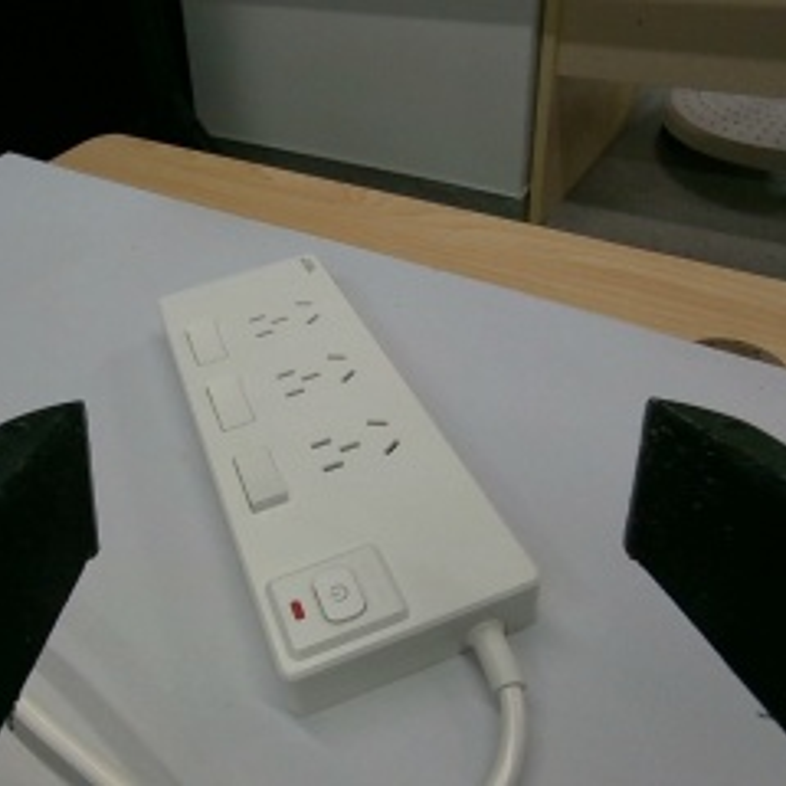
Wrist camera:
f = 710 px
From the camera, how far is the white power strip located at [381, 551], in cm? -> Around 23.0 centimeters
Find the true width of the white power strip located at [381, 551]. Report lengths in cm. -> Around 8.3 centimeters
